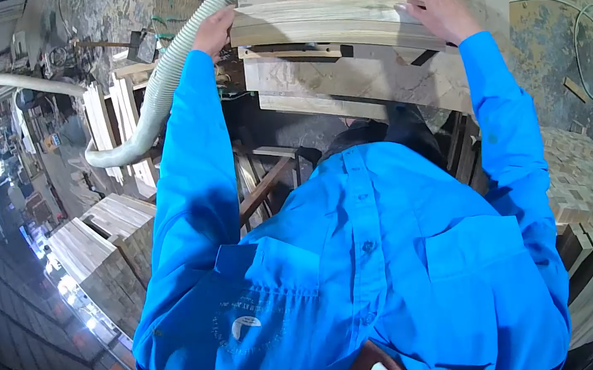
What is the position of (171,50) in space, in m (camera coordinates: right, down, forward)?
(-0.431, -0.460, 0.721)

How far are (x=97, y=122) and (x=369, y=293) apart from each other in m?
2.099

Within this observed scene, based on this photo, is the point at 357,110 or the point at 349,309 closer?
the point at 349,309

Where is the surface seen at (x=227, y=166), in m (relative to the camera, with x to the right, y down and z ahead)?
(-0.108, -0.029, 0.394)

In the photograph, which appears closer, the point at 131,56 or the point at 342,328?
the point at 342,328

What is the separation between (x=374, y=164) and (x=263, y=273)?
0.244m

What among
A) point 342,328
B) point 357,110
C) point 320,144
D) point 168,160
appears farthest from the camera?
point 320,144

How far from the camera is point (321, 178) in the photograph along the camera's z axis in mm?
410

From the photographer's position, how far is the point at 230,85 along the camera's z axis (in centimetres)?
93.0

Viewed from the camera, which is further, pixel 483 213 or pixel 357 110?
pixel 357 110

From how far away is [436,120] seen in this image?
48.22 inches

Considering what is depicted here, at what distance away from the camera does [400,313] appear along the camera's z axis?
0.589 feet

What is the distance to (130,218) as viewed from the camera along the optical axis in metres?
0.952

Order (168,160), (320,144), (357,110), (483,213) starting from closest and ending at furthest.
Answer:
(483,213)
(168,160)
(357,110)
(320,144)

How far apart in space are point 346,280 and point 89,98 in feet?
7.247

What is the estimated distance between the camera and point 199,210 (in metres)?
0.309

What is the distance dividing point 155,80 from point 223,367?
94.2 centimetres

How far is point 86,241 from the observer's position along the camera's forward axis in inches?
31.29

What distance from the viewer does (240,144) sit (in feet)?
5.792

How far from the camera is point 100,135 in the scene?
60.91 inches

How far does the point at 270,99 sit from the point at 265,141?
105.0 cm

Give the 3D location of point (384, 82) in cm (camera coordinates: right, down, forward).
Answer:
(18.8, -21.1, 48.8)

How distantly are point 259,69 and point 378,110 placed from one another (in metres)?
0.298
